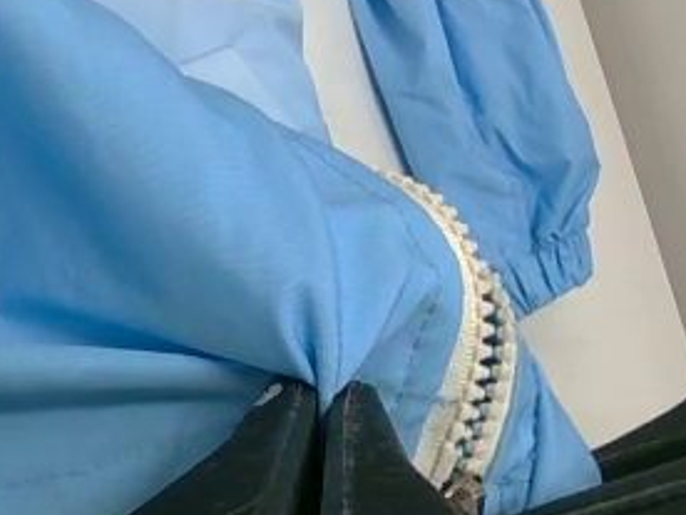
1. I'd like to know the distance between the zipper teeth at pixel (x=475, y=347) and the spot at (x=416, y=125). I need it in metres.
Looks like 0.356 m.
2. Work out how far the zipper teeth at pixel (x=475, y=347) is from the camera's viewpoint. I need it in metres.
I'd estimate 0.159 m.
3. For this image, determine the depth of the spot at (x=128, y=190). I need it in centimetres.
Estimated at 14.2 cm.
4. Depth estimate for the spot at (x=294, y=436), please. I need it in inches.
The spot at (x=294, y=436) sits about 4.6 in away.
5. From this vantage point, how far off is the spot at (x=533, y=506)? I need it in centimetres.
The spot at (x=533, y=506) sits about 17.6 cm away.
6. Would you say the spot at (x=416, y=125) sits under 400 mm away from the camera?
No
